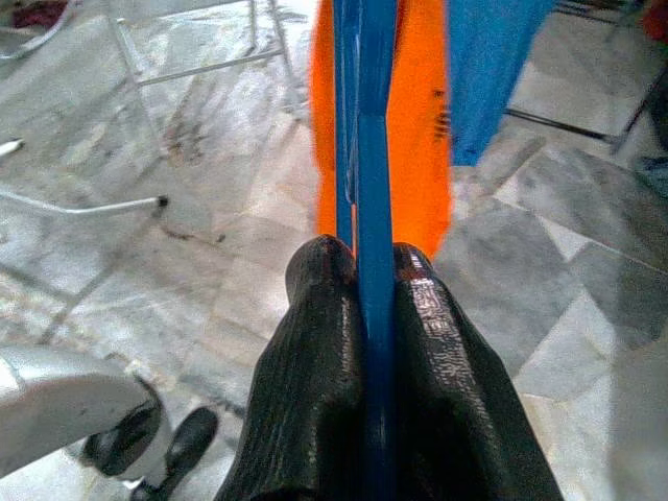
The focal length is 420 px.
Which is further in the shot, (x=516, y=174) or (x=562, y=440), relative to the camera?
(x=516, y=174)

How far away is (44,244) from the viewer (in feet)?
3.242

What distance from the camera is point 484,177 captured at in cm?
109.3

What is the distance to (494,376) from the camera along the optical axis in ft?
0.197

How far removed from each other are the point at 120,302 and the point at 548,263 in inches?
37.21

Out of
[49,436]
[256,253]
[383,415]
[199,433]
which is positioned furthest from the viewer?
[256,253]

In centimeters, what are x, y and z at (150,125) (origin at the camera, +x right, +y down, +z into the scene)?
(-46.2, -30.2, 107.8)

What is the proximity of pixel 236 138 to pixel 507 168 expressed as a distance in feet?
2.388

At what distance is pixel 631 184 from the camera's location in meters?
1.086

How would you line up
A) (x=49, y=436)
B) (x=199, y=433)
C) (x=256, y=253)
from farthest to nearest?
1. (x=256, y=253)
2. (x=199, y=433)
3. (x=49, y=436)

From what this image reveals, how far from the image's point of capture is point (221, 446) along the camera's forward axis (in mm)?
756

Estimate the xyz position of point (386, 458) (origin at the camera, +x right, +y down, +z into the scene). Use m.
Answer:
(0.008, 0.032, 0.063)

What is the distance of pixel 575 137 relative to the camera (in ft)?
3.870

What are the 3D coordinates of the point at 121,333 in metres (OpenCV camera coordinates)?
(-0.434, 0.182, 0.873)

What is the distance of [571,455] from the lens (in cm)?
75.8

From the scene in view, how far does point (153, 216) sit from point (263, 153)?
319 millimetres

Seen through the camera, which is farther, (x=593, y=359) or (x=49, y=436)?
(x=593, y=359)

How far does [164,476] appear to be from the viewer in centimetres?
68.0

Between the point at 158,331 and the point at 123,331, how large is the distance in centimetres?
7.2

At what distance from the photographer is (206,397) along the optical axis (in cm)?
80.2

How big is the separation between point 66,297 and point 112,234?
6.73 inches

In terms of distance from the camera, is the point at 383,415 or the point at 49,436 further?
the point at 49,436

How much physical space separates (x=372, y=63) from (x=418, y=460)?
7.2cm
